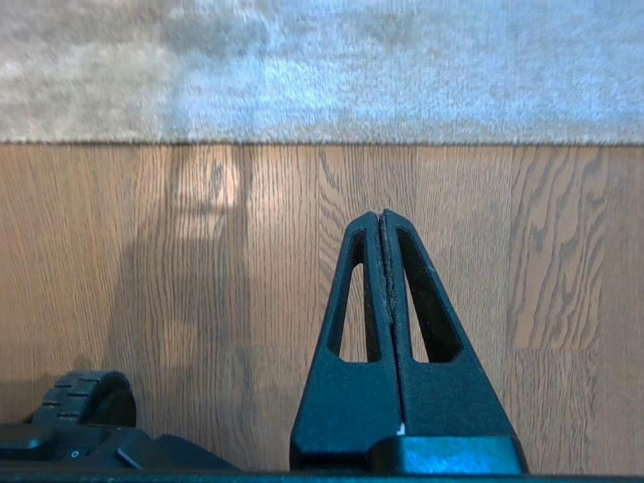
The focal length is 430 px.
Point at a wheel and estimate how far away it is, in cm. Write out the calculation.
Pixel: (88, 398)
Opposite edges: (44, 397), (134, 399)
Apparent size = sqrt((134 - 44)^2 + (399 - 397)^2) = 90 px
Actual size ≈ 10.3 cm
Depth = focal length * actual size / apparent size = 430 * 10.3 / 90 = 49.2 cm
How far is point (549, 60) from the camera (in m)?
0.540
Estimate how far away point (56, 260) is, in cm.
58.2
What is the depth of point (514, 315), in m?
0.568
